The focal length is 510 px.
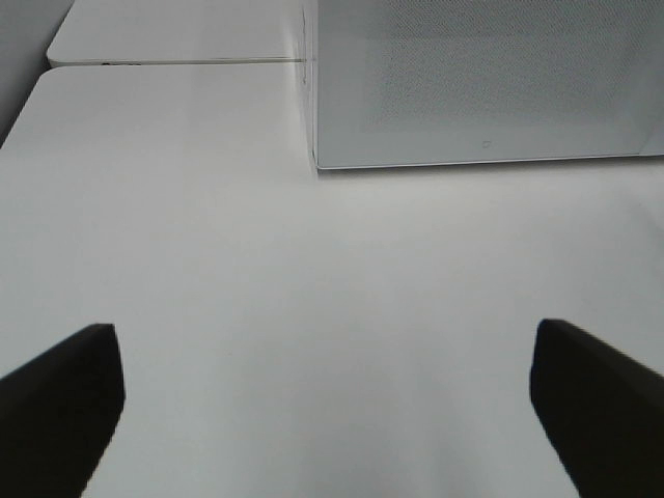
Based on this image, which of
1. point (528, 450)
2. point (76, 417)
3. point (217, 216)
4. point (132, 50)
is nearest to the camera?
point (76, 417)

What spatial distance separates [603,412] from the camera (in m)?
0.095

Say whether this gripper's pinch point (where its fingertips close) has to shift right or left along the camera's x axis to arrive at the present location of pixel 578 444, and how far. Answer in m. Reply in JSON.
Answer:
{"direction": "right", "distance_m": 0.050}

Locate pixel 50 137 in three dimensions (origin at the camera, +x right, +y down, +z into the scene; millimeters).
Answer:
(-303, -96, 559)

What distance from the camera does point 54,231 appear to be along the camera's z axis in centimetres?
46.9

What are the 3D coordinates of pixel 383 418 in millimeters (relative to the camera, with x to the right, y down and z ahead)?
(37, 133, 355)

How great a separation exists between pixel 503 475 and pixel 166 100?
0.515m

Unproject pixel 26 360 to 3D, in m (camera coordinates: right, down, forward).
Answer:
(-0.225, 0.099, 0.383)

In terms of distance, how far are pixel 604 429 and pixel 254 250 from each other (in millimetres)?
379

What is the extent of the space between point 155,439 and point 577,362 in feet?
1.036

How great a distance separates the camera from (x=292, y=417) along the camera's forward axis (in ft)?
1.166

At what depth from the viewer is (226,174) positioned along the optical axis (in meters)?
0.522

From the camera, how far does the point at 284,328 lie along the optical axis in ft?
1.320

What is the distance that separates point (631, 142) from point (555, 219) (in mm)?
113

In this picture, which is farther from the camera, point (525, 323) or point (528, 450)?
point (525, 323)

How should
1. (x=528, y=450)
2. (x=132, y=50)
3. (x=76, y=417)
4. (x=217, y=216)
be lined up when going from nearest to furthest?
(x=76, y=417)
(x=528, y=450)
(x=217, y=216)
(x=132, y=50)

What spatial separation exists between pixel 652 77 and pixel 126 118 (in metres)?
0.526

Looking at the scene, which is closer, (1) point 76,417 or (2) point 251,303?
(1) point 76,417

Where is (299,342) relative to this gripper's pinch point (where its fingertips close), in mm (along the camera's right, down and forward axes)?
(-24, 58, 273)

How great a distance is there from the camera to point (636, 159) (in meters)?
0.537

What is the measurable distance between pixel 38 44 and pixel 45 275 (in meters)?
0.383

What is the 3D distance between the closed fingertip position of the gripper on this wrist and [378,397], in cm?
26.3

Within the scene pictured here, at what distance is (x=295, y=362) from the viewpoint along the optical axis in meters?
0.383

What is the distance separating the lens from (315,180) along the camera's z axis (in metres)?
0.517

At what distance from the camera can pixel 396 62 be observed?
41.2 cm

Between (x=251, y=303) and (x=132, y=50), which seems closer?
(x=251, y=303)

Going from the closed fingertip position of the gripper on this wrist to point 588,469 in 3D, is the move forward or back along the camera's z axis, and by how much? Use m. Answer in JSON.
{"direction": "back", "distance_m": 0.020}
